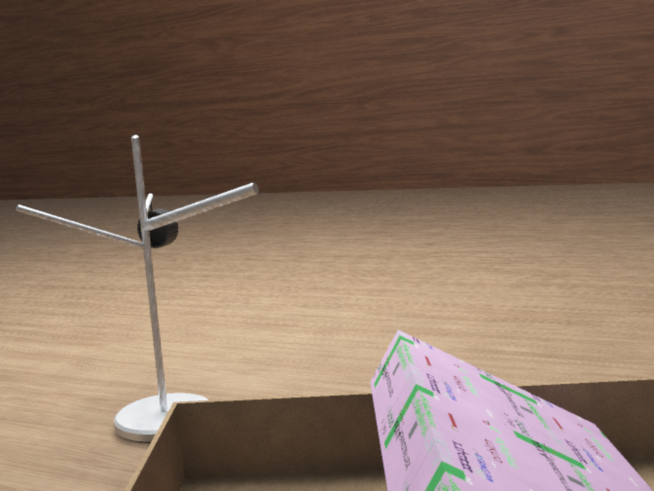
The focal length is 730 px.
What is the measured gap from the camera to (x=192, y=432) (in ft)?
2.13

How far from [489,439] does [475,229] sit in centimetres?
156.0

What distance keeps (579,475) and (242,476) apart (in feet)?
1.01

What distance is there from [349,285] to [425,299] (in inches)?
7.38

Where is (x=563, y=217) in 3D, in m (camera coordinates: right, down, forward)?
(0.660, -0.078, 2.071)

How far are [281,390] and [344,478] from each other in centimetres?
24.2

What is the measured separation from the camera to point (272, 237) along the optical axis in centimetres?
206.5

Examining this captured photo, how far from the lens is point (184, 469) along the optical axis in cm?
65.7

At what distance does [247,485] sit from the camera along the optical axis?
2.097 feet

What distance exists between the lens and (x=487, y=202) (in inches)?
99.59

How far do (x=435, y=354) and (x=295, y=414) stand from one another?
0.470 ft

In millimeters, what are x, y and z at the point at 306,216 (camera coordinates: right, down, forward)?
(-71, -97, 2463)

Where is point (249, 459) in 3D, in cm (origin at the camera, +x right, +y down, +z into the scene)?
(-7.0, 19.3, 65.5)

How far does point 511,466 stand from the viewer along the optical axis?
1.376 ft

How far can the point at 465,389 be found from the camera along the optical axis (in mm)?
532

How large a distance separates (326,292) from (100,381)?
1.695 feet

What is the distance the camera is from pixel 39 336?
3.850ft

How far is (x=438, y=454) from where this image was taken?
0.38 meters
